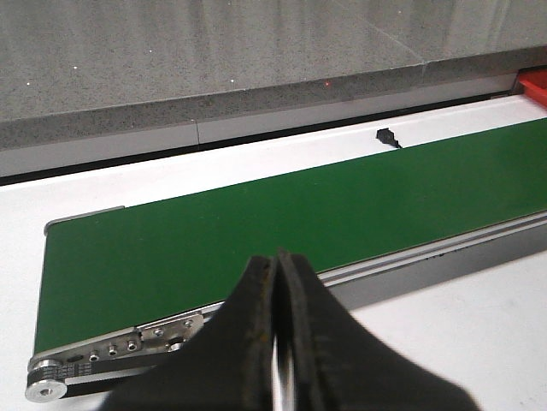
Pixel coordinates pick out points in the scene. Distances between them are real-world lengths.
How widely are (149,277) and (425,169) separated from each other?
33.0 centimetres

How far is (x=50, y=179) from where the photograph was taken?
60.4 cm

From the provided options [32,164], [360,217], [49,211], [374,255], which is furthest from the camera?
[32,164]

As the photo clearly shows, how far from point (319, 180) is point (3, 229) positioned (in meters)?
0.397

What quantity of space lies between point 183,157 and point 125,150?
84 mm

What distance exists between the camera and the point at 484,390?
36.7 cm

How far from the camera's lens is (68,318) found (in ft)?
1.141

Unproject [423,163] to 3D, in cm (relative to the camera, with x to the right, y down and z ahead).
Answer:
(17.9, -2.7, 50.6)

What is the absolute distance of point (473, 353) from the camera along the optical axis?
1.289 ft

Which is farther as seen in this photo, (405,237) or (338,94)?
(338,94)

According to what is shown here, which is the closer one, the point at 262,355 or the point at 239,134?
the point at 262,355

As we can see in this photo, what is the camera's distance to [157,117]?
60.2cm

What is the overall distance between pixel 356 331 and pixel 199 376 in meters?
0.031

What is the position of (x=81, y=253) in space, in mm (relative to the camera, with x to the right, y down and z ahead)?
(-184, 63, 404)

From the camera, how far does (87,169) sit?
62.5cm

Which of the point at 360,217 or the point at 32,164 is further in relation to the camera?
the point at 32,164

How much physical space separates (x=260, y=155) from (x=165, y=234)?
258mm

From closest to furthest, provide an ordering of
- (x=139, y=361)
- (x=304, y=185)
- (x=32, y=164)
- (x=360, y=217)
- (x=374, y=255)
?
(x=139, y=361)
(x=374, y=255)
(x=360, y=217)
(x=304, y=185)
(x=32, y=164)

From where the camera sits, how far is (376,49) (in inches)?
28.34

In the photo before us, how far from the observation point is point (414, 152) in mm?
523

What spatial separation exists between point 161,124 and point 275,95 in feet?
0.571

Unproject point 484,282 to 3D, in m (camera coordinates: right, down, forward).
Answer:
(0.226, 0.103, 0.454)

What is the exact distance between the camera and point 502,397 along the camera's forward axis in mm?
361
